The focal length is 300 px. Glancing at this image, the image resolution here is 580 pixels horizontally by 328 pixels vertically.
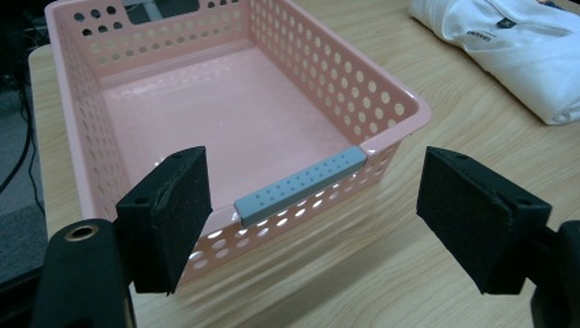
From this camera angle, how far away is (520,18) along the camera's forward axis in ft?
1.149

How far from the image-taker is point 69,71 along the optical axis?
0.223 meters

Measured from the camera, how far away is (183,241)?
0.273 ft

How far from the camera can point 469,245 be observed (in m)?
0.080

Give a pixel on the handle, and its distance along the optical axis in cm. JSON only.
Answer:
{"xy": [298, 185], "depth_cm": 15.6}

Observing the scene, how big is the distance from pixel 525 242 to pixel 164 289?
3.47 inches

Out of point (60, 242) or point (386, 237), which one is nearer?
point (60, 242)

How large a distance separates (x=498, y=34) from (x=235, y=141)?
0.326 meters

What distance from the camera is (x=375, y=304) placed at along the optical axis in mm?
198

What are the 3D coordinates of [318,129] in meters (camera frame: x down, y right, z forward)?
(-0.034, 0.029, 0.295)

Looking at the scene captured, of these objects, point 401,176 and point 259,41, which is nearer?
point 401,176

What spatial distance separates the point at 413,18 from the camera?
45.4 cm

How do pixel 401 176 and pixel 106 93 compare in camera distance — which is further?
pixel 106 93

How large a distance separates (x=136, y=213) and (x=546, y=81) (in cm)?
38.6

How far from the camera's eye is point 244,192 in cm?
24.8

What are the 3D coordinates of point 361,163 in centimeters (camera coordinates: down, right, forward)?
(0.0, 4.2, 17.2)

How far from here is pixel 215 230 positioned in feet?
0.458

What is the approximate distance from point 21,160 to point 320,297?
1.257 meters
